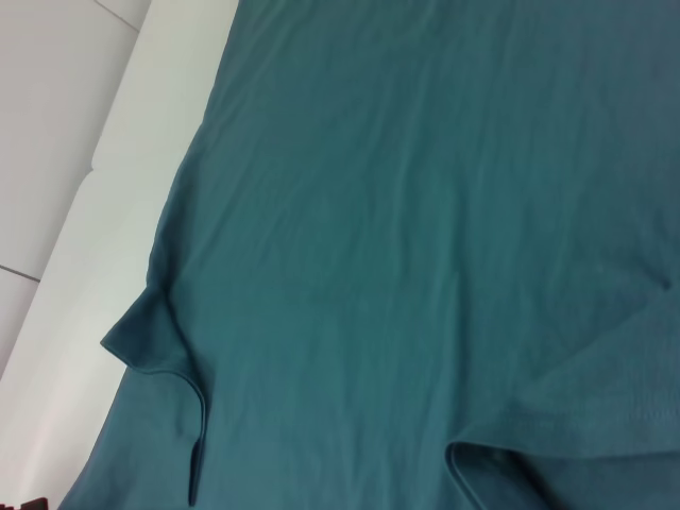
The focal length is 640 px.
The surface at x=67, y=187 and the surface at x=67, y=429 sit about 381 mm from each other.
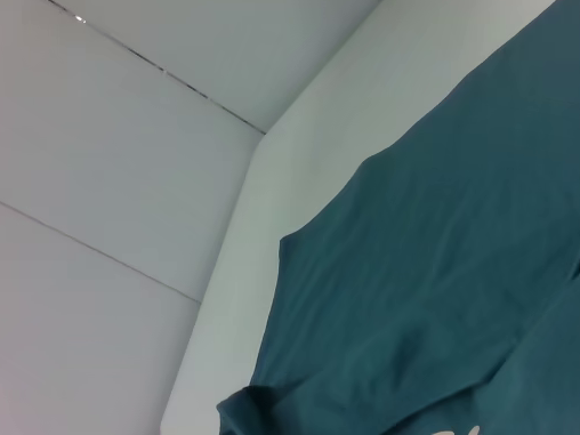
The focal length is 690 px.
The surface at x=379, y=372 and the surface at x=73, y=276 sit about 641 mm from each other.
